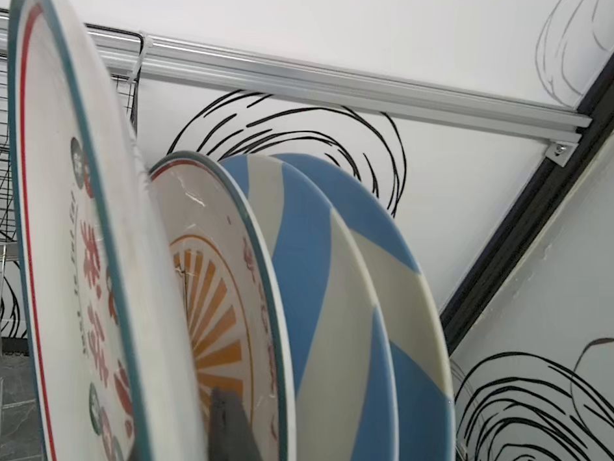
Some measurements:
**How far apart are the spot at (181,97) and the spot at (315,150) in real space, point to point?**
0.175 m.

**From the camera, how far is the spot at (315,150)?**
0.539 m.

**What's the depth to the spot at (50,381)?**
0.186 m.

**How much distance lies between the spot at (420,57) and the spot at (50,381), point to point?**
0.462 m.

